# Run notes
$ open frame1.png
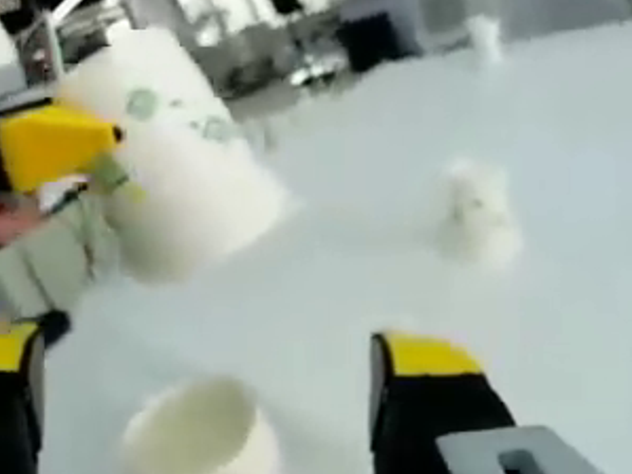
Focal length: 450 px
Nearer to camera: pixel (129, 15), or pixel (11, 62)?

pixel (11, 62)

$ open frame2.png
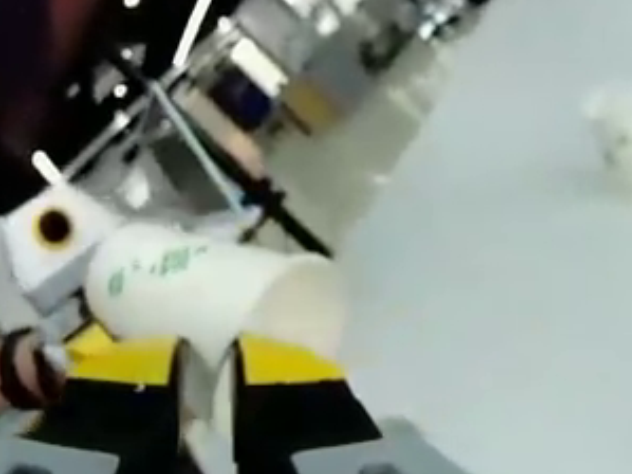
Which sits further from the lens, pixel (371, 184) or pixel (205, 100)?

pixel (205, 100)

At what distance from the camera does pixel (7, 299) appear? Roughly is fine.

4.8 meters

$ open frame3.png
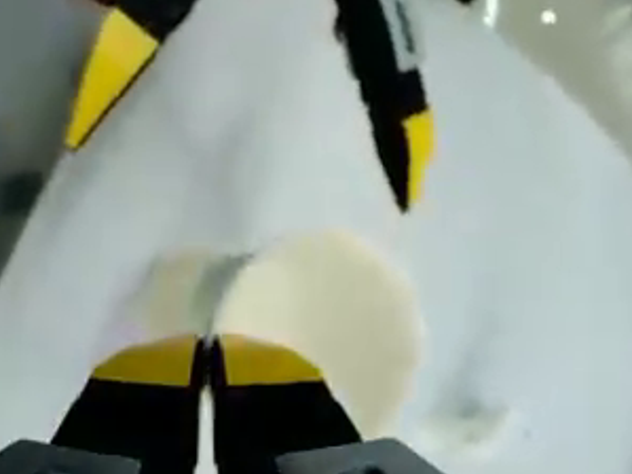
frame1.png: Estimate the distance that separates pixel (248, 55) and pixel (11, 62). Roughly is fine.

5.4 meters

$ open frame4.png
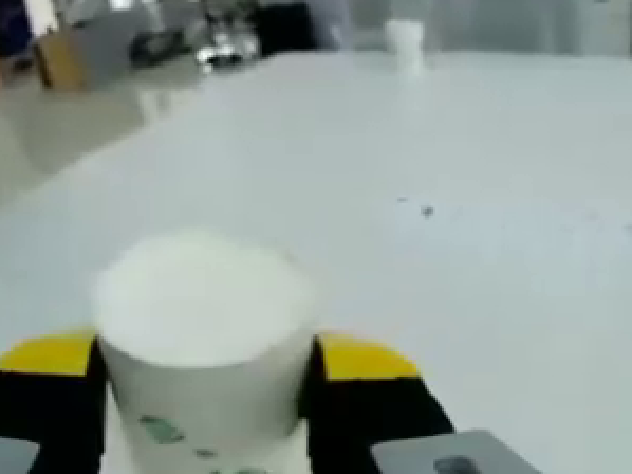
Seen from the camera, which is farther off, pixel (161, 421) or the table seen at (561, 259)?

the table seen at (561, 259)

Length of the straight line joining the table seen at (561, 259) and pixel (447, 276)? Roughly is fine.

0.1 meters

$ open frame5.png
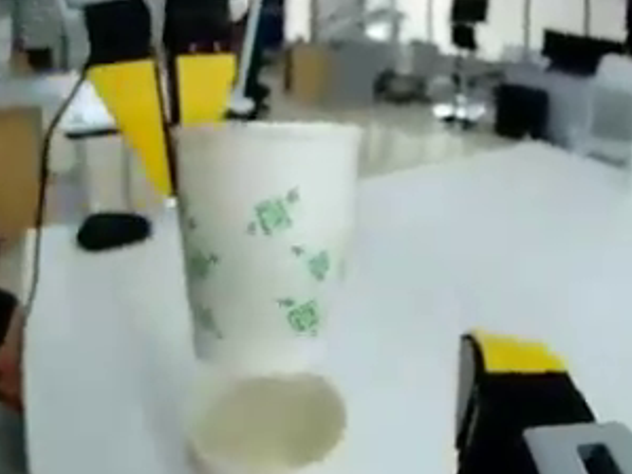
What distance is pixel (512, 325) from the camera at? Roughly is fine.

0.4 meters

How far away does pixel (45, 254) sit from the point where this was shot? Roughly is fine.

0.5 meters

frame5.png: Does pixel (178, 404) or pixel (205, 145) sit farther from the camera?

pixel (178, 404)

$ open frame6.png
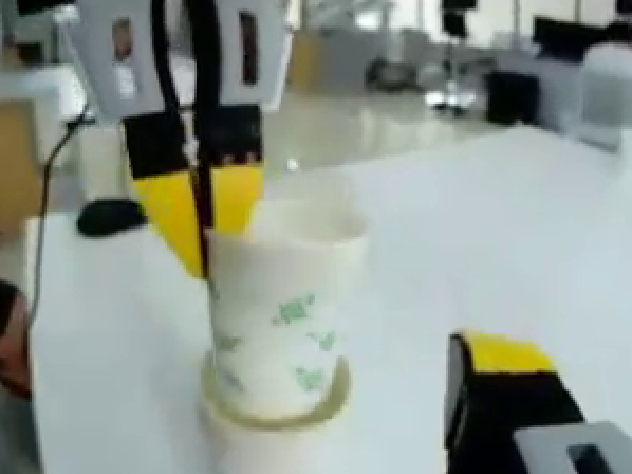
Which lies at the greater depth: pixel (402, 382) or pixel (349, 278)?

pixel (402, 382)

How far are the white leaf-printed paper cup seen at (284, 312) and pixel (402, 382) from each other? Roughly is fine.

0.2 meters

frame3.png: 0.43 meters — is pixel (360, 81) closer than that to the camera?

yes

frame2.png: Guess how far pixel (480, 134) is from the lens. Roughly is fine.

0.6 meters

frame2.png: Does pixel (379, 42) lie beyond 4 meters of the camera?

yes

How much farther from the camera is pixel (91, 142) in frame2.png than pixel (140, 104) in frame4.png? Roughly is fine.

1.7 meters

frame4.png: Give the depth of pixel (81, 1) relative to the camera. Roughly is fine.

4.4 meters

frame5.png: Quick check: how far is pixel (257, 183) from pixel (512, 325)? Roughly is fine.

0.4 meters

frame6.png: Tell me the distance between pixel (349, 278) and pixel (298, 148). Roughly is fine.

3.5 meters

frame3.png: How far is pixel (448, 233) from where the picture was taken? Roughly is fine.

0.5 meters

